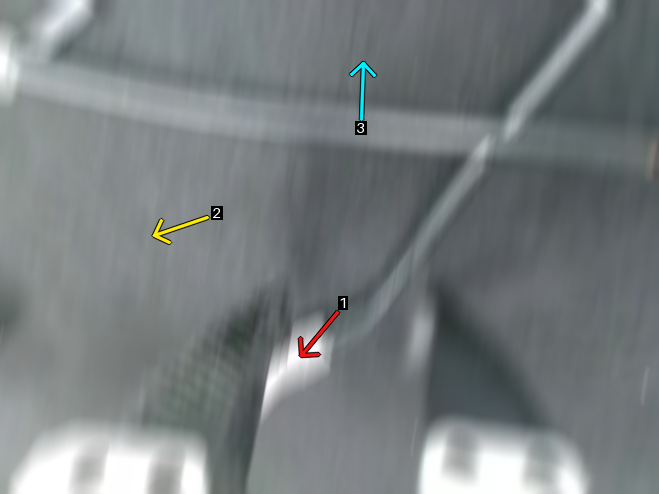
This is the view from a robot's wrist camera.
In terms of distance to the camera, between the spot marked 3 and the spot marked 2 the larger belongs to the spot marked 2.
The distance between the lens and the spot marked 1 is 0.139 m.
